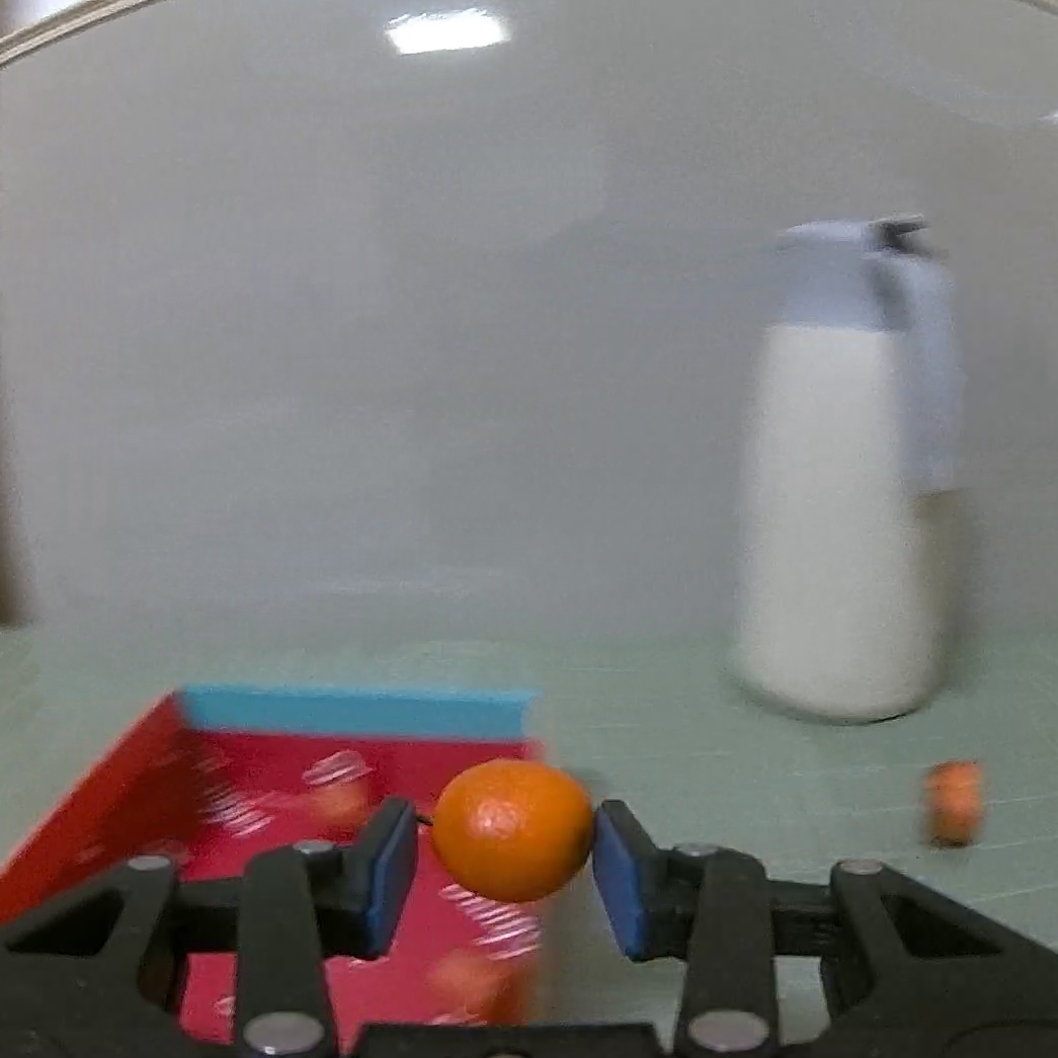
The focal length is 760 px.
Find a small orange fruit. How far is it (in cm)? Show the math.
Position in the image: (513, 826)
Edge pixels: (504, 901), (518, 759)
Size in pixels = √((518 − 504)² + (901 − 759)²) = 143 px
Actual size ≈ 2.9 cm
Depth = focal length × actual size / size in pixels = 760 × 2.9 / 143 = 15.4 cm
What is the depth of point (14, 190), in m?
0.458
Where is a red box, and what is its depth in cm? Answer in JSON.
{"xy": [221, 776], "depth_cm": 33.2}
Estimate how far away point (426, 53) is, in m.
0.410
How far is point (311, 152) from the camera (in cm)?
44.3
